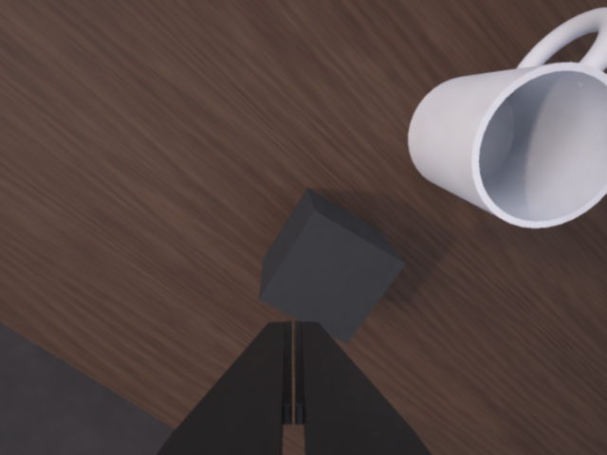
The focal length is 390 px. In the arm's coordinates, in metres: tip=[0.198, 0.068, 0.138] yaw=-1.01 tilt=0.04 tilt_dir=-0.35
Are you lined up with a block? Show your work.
Block: pixel (327, 266)
Where the gripper would land: (286, 213)
Offset right in the image ≈ 0.021 m
Offset up in the image ≈ -0.014 m
Image right, in the arm's axes = (cos(yaw), sin(yaw)) = (cos(-1.01), sin(-1.01)) = (0.532, -0.847)
Image up, in the arm's axes = (-sin(yaw), cos(yaw)) = (0.847, 0.532)
Move = offset right · image right + offset up · image up = 0.021 · (0.532, -0.847) + (-0.014) · (0.847, 0.532) = (-0.001, -0.025) m
New position = tip + move = (0.198, 0.068) + (-0.001, -0.025) = (0.197, 0.043) m
Length of the move = √((-0.001)² + (-0.025)²) = 0.025 m
Lined up (within 0.02 m)? 0.025 ≥ 0.02, so no
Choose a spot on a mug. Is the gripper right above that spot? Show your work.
Mug: pixel (525, 135)
Where the gripper would land: (286, 213)
Offset right in the image ≈ 0.143 m
Offset up in the image ≈ 0.051 m
Image right, in the arm's axes = (cos(yaw), sin(yaw)) = (cos(-1.01), sin(-1.01)) = (0.532, -0.847)
Image up, in the arm's axes = (-sin(yaw), cos(yaw)) = (0.847, 0.532)
Move = offset right · image right + offset up · image up = 0.143 · (0.532, -0.847) + 0.051 · (0.847, 0.532) = (0.119, -0.094) m
New position = tip + move = (0.198, 0.068) + (0.119, -0.094) = (0.317, -0.026) m
Length of the move = √(0.119² + (-0.094)²) = 0.152 m
Lined up (within 0.02 m)? 0.152 ≥ 0.02, so no
